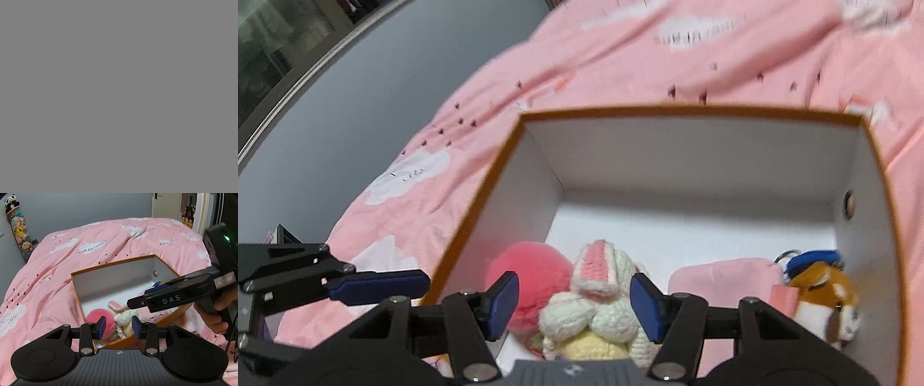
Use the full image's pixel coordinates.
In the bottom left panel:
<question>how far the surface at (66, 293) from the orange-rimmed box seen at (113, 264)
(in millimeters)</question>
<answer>~177 mm.</answer>
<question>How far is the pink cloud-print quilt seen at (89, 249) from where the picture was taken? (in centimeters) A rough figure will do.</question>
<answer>~58 cm.</answer>
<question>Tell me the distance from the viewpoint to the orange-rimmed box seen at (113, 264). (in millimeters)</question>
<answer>~330 mm.</answer>
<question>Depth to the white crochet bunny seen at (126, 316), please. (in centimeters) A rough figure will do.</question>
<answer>~25 cm.</answer>
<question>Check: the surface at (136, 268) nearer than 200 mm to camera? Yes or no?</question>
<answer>No.</answer>
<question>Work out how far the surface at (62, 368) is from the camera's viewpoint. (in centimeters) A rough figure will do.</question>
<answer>~4 cm.</answer>
